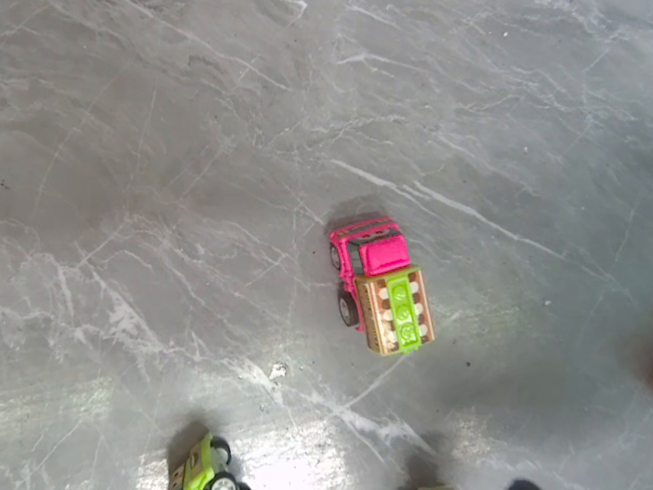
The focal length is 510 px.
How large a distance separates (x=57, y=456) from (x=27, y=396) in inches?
1.06

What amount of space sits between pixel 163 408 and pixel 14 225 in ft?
0.310

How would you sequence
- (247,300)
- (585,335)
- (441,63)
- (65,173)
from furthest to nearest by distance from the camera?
(585,335) > (441,63) > (247,300) > (65,173)

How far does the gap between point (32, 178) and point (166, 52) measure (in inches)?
2.94

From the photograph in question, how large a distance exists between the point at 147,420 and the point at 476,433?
0.154 meters

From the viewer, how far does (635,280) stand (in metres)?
0.285

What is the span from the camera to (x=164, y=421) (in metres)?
0.216

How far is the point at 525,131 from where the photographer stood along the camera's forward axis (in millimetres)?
263

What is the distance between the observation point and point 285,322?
0.231 metres

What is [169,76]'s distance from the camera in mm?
210

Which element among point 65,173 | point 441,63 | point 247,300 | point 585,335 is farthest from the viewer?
point 585,335

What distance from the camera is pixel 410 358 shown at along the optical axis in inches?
9.83

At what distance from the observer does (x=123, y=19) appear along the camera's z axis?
20.3 cm

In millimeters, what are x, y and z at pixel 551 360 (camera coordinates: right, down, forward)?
(106, 52, 272)

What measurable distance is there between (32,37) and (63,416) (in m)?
0.147

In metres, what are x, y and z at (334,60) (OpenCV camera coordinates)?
(0.002, -0.079, 0.232)

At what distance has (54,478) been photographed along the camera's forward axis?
204 mm

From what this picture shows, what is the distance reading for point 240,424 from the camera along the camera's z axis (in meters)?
0.227

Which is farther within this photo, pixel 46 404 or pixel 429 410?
pixel 429 410

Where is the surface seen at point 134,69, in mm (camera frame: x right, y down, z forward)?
(-82, -69, 206)

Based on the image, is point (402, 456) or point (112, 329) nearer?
point (112, 329)

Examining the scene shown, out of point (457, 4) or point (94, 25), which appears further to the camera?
point (457, 4)

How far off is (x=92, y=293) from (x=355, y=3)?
0.167 m
